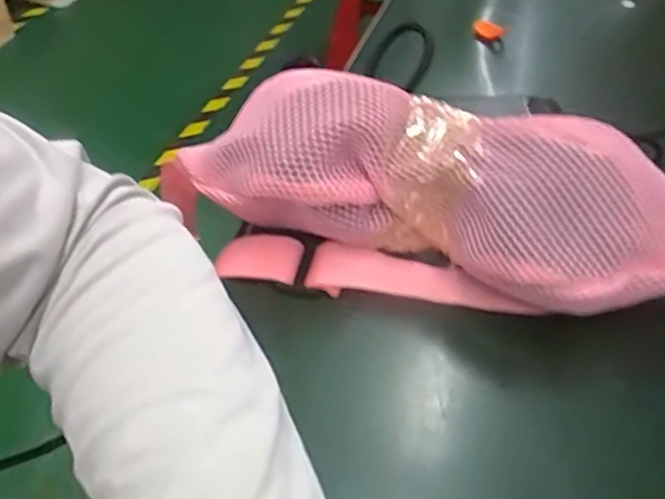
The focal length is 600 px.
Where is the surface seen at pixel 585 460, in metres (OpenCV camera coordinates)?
(0.249, 0.208, 0.581)

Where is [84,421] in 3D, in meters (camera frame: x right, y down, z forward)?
(-0.091, 0.063, 0.222)

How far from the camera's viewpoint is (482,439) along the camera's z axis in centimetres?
62.6

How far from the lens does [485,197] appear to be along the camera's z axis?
0.951ft

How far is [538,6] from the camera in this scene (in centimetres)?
81.7

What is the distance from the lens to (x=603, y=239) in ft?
0.887

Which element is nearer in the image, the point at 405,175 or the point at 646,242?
the point at 646,242

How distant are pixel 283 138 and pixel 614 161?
15.7 cm

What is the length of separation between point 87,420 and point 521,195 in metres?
0.206

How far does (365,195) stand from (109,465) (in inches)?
6.58

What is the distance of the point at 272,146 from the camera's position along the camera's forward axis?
297 millimetres

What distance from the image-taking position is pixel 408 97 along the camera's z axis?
31.5 cm

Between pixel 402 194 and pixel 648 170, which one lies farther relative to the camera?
pixel 402 194

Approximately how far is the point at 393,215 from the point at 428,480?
443 mm

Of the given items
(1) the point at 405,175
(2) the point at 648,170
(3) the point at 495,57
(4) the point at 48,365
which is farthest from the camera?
(3) the point at 495,57

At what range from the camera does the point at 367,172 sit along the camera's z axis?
0.299 m

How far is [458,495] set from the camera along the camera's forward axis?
2.107ft

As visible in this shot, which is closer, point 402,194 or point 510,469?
point 402,194

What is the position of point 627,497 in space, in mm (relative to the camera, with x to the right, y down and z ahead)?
(286, 240, 568)

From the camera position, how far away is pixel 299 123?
293 mm

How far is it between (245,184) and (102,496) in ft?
0.519

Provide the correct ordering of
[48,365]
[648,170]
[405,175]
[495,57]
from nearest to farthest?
[48,365] → [648,170] → [405,175] → [495,57]

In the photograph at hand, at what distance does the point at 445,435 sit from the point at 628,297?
402 millimetres
